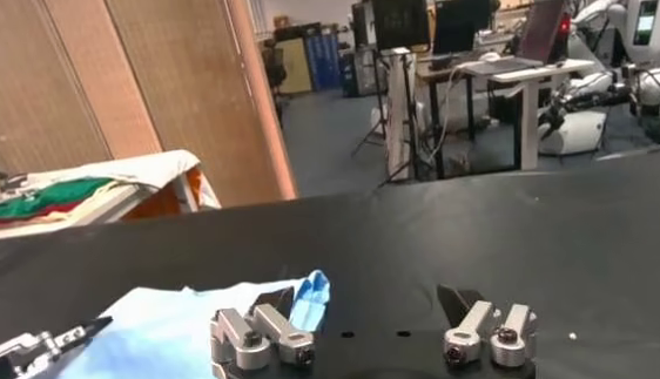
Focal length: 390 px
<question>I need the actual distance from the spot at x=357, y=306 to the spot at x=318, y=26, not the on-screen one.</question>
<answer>Approximately 6.29 m.</answer>
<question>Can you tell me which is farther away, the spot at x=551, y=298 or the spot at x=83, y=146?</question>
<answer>The spot at x=83, y=146.</answer>
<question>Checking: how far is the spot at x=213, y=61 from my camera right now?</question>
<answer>Approximately 1.93 m.</answer>
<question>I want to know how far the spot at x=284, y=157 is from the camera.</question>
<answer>Approximately 1.68 m.</answer>
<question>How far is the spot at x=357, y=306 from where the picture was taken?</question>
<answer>Approximately 0.42 m.</answer>
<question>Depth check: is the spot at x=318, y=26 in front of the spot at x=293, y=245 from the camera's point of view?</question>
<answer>Nope.</answer>
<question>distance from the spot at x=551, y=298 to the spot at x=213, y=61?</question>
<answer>Approximately 1.90 m.</answer>
